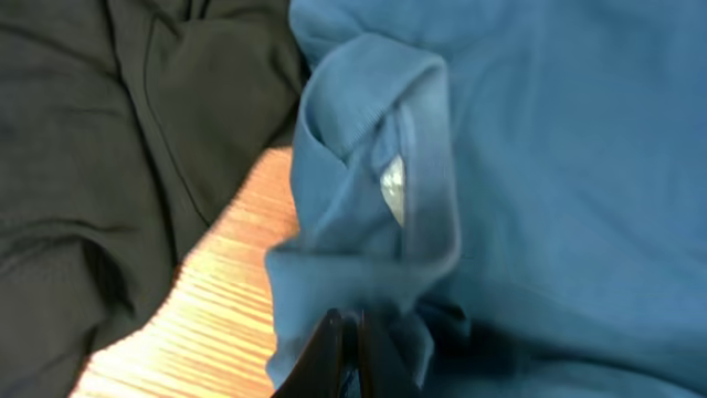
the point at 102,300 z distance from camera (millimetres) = 213
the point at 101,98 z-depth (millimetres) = 191
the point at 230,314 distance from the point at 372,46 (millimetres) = 203
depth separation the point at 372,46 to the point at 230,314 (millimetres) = 43
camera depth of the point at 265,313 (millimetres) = 259
